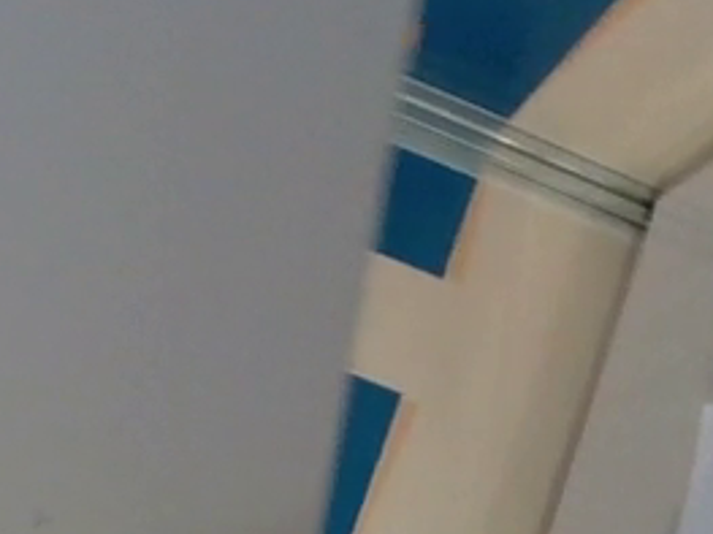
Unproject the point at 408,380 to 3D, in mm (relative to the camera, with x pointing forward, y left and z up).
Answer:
(908, -42, -97)

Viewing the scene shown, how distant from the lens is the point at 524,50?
853mm

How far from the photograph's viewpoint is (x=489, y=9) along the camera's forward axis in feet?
2.703

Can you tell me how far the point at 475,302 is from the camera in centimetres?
94.1

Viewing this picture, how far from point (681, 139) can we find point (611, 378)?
197 millimetres

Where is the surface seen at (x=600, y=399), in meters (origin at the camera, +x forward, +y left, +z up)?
(0.842, -0.186, -0.104)

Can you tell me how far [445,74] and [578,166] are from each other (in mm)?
145

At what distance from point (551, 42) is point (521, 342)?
253 millimetres

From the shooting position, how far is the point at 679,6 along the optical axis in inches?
29.59

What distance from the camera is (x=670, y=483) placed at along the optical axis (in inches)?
26.40

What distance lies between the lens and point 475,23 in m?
0.846

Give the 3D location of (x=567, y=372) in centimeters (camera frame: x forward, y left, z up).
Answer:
(93.9, -17.9, -9.3)

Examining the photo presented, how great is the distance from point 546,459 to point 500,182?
24.6cm

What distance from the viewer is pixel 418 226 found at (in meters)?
0.950

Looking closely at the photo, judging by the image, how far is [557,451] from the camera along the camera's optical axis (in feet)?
3.006

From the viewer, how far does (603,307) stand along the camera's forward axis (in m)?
0.964
